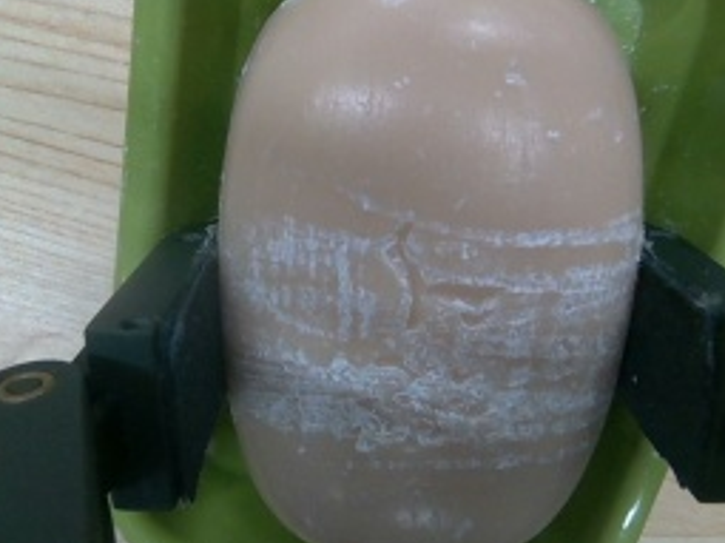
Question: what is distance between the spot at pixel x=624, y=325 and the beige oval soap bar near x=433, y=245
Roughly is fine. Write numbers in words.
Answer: Thirty-three millimetres.

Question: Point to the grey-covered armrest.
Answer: Can't see any grey-covered armrest.

